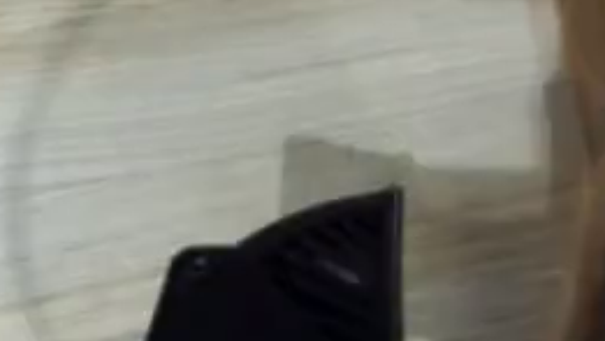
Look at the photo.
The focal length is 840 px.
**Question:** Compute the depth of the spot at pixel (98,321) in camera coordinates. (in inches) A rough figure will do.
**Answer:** About 10 inches.

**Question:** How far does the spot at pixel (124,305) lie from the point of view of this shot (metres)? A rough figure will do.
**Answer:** I'd say 0.25 metres.

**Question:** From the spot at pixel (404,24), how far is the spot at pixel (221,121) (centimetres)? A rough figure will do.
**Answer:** I'd say 6 centimetres.

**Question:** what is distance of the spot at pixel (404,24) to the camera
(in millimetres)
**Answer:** About 229 millimetres.

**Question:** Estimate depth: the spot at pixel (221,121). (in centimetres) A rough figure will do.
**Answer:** 24 centimetres.

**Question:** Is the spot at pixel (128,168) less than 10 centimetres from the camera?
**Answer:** No.

